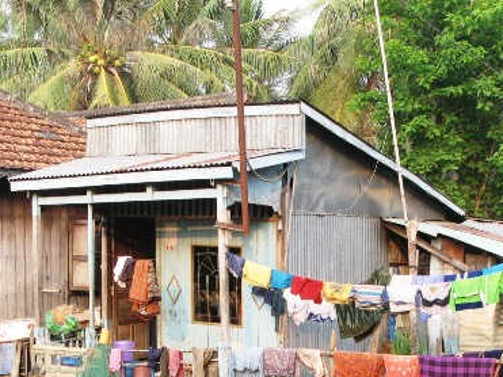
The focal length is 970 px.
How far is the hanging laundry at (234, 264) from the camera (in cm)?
1254.7
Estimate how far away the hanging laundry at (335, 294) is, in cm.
1241.4
